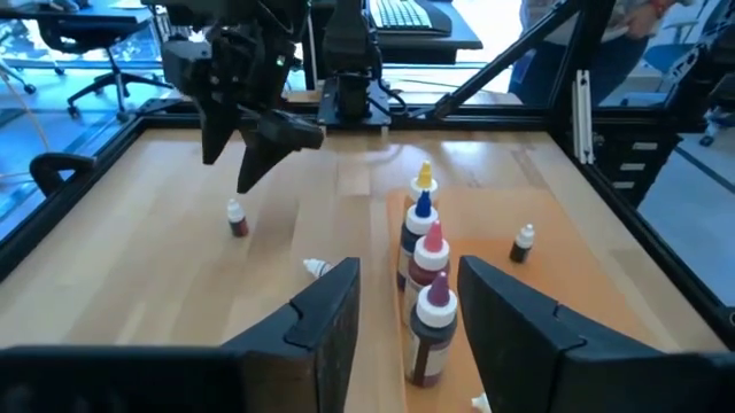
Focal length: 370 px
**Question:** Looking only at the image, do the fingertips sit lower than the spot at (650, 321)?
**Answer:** No

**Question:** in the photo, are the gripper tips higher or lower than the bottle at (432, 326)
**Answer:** Higher

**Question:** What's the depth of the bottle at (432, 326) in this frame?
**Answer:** 257 millimeters

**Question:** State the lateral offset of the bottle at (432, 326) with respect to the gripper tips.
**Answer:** Right: 32 millimeters

